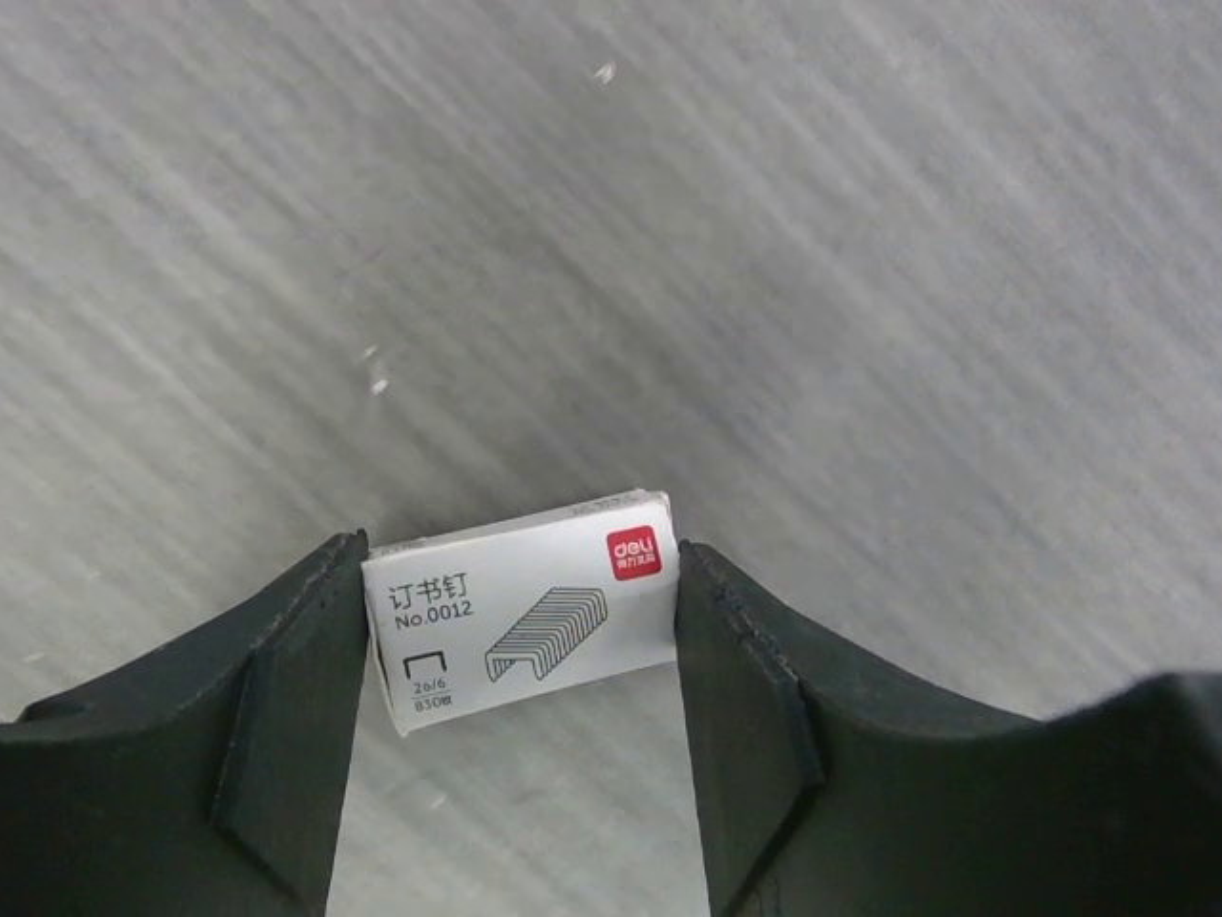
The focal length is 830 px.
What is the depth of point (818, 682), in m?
0.084
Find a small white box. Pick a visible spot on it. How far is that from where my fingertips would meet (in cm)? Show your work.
Where the fingertips would meet: pixel (518, 563), depth ≈ 14.9 cm
Small white box: pixel (518, 606), depth ≈ 13.8 cm
Ahead = object depth − fingertip depth = 13.8 − 14.9 = -1.1 cm
Right of the fingertips ≈ 0.0 cm
Down from the fingertips ≈ 0.6 cm
Distance = √(ahead² + right² + down²) = √((-1.1)² + 0.0² + 0.6²) = 1.3 cm
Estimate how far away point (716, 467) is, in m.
0.161
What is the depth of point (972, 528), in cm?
16.7
